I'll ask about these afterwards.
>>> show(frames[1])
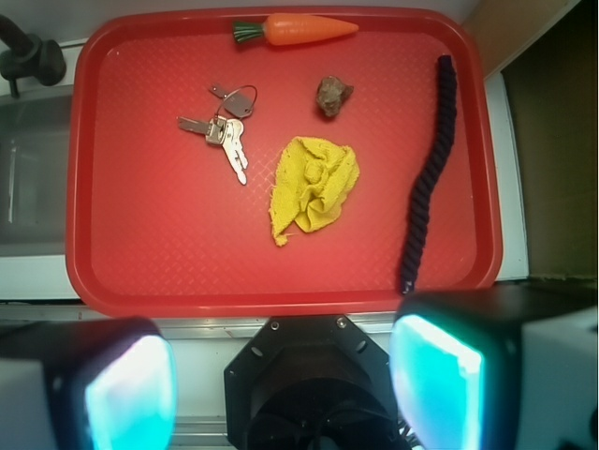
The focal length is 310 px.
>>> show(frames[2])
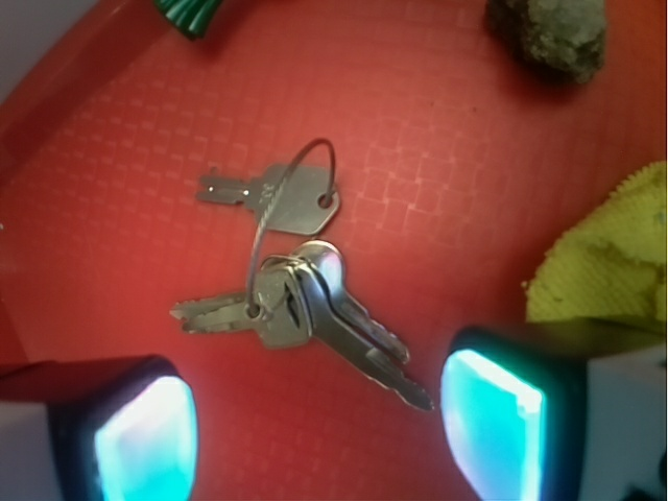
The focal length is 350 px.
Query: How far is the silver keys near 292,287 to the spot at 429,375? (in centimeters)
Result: 5.2cm
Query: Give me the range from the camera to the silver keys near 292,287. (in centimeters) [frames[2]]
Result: 10.9cm
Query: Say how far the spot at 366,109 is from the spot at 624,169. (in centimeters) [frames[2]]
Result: 8.0cm
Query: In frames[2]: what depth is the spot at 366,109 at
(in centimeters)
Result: 10.9cm
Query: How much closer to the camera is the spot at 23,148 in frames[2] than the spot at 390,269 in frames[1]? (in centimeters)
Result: 15.8cm
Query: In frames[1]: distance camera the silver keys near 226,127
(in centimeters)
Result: 29.6cm
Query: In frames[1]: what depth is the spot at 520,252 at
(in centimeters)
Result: 30.4cm
